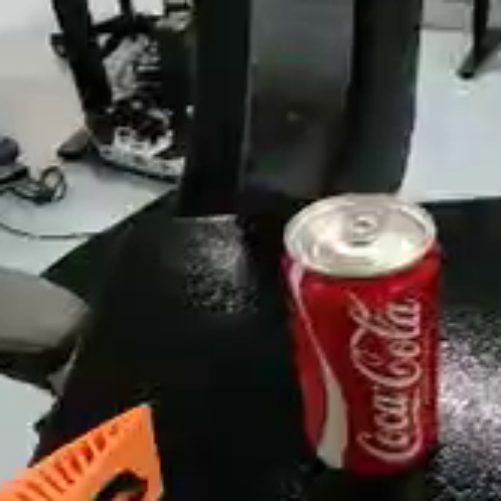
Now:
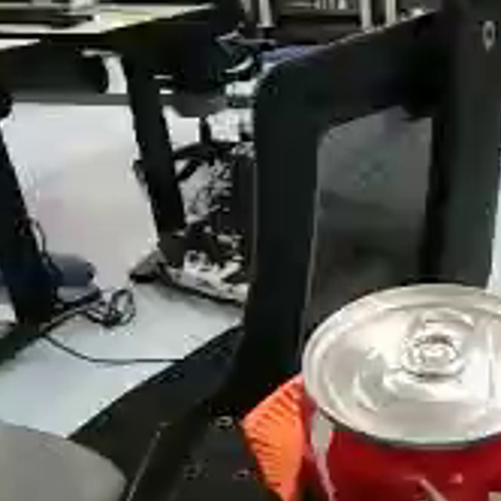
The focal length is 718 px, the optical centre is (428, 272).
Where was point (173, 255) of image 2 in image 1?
[101, 132]
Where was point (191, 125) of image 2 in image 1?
out of view
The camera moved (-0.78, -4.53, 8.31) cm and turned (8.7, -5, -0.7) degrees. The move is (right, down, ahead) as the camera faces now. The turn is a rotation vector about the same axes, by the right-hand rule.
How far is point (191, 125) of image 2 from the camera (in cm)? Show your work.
Same point in image 1: out of view, so can't triangulate
Depth: about 393.9 cm
